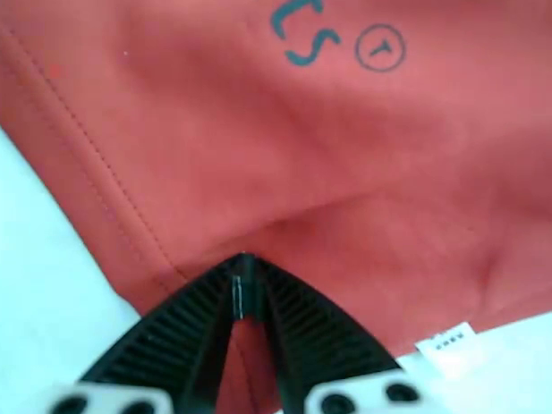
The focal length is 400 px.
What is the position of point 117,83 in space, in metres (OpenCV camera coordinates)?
(-0.046, -0.036, 0.118)

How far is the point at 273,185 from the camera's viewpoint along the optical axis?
125 mm

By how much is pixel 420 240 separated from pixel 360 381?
0.207 feet

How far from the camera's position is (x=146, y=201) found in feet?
0.400

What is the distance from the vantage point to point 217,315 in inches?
3.95

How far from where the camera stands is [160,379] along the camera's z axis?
0.081 m

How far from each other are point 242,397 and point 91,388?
0.216ft

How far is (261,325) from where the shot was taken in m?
0.124

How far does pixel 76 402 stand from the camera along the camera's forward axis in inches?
2.86

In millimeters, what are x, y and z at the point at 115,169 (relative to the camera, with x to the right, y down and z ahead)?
(-48, -11, 120)

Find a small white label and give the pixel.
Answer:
(445,340)

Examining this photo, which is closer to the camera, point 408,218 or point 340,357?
point 340,357

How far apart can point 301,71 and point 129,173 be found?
0.059 meters

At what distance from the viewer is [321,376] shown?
82 mm

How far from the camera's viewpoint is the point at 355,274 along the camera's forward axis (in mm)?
130

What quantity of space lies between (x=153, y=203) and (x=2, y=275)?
5.8 cm

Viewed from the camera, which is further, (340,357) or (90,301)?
(90,301)
